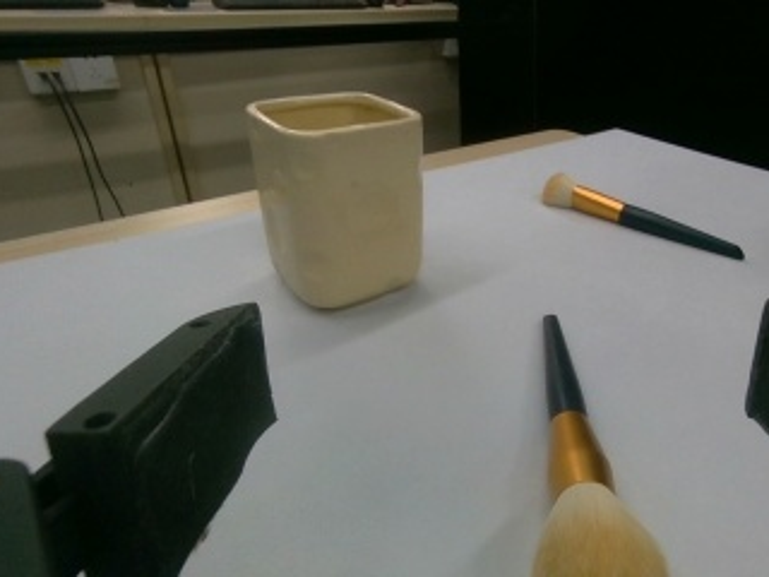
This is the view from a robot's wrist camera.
Operator: what depth is the big makeup brush at pixel [577, 460] at
(A) 0.193 m
(B) 0.117 m
Robot: (A)
Operator: Planning a pinch grasp on the cream square cup at pixel [335, 198]: how wide is it?
(A) 0.064 m
(B) 0.044 m
(C) 0.031 m
(D) 0.092 m
Robot: (D)
Operator: Length of the cream square cup at pixel [335, 198] (longest side)?
(A) 0.065 m
(B) 0.133 m
Robot: (B)
Operator: What's the z-distance of the smaller brush at pixel [642, 219] from the camera?
(A) 0.422 m
(B) 0.242 m
Robot: (A)
